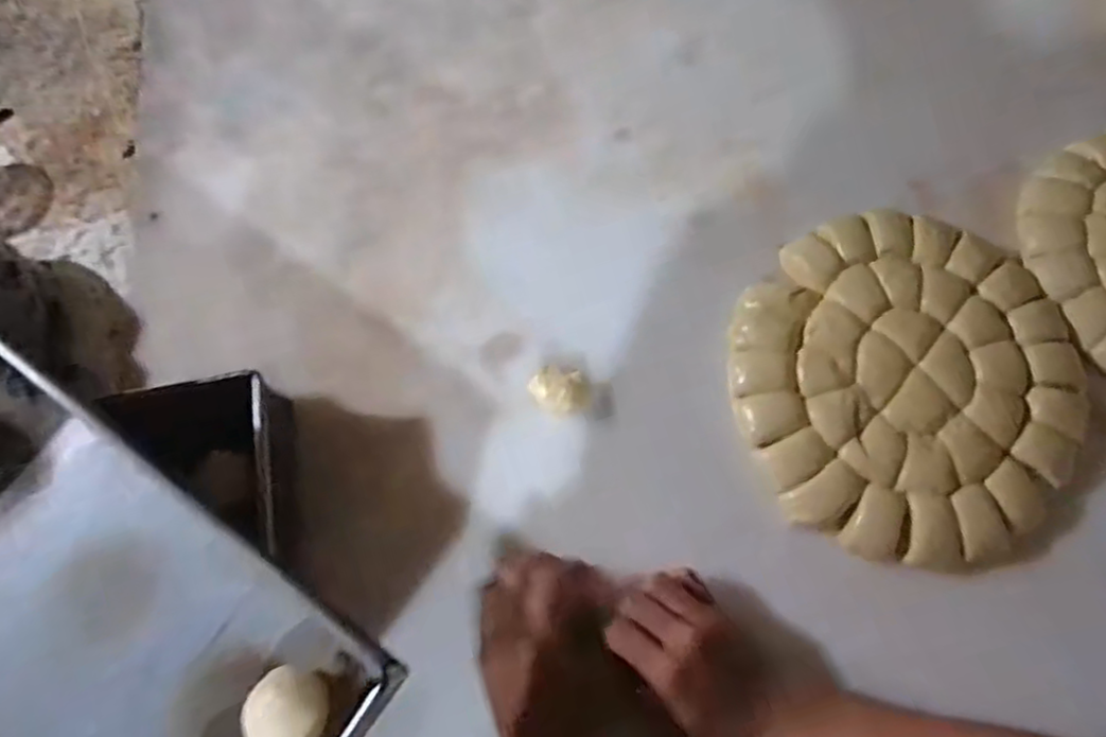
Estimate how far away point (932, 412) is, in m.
0.553
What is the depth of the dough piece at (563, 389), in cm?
57.8
